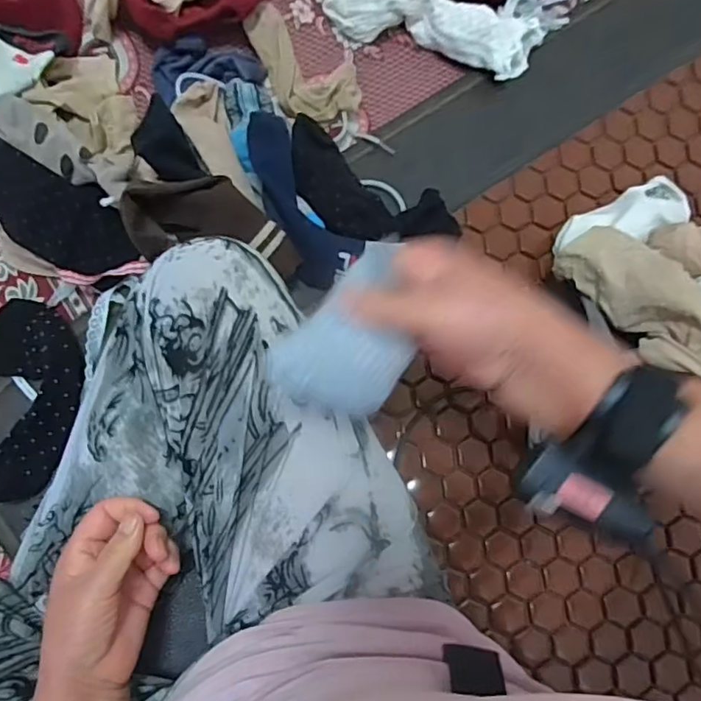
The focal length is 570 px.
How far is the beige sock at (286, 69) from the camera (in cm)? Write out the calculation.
Edge pixels: (242, 24), (360, 109)
True size ≈ 14.9 cm
Size in the image = √((360 - 242)² + (109 - 24)²) = 145 px
Distance from the camera = focal length × true size / size in the image = 570 × 14.9 / 145 = 58.6 cm
